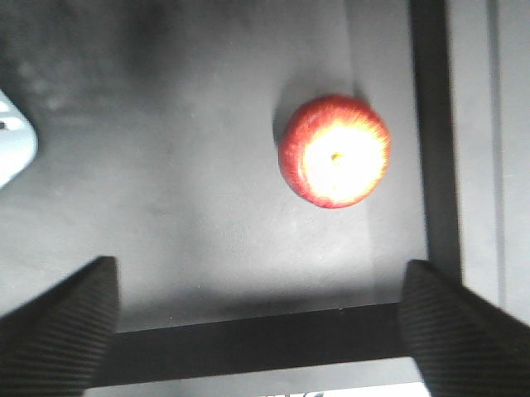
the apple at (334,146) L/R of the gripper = Right
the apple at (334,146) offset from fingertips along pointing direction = 143 millimetres
